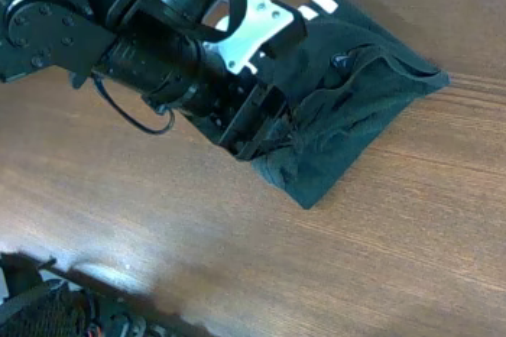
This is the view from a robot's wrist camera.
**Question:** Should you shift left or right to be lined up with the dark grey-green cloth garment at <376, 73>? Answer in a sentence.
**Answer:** The dark grey-green cloth garment at <376, 73> is positioned to the gripper's right.

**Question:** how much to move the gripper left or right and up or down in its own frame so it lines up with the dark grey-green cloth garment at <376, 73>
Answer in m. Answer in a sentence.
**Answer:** Aligning the claw with the dark grey-green cloth garment at <376, 73> in the gripper's own frame takes 0.09 m right and 0.08 m down.

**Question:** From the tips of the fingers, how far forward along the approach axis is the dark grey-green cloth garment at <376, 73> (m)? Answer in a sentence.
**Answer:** Depth-wise, along the approach, the dark grey-green cloth garment at <376, 73> lies in front of the fingers by 0.41 m.

